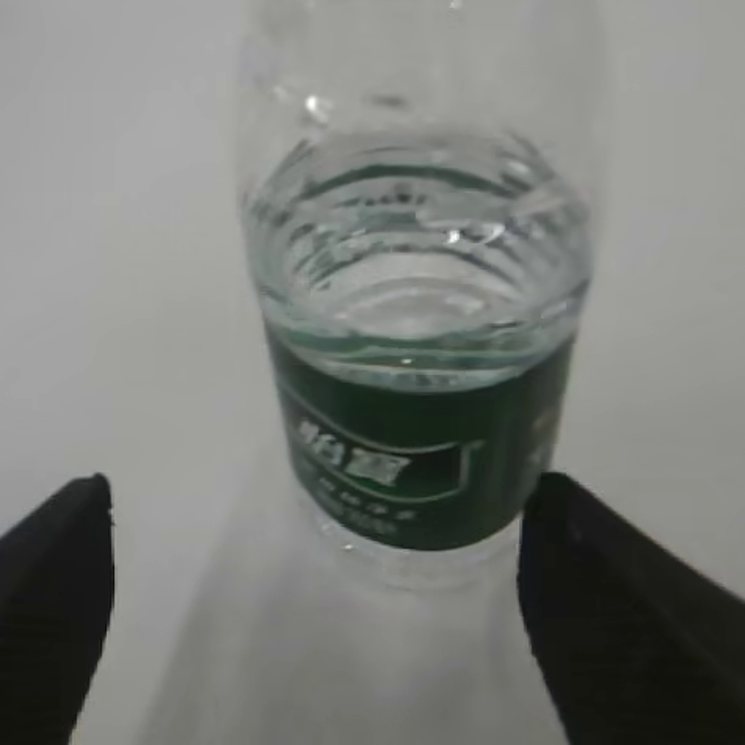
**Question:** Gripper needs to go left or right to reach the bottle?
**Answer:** right

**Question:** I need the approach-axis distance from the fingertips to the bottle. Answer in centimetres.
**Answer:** 20.9 cm

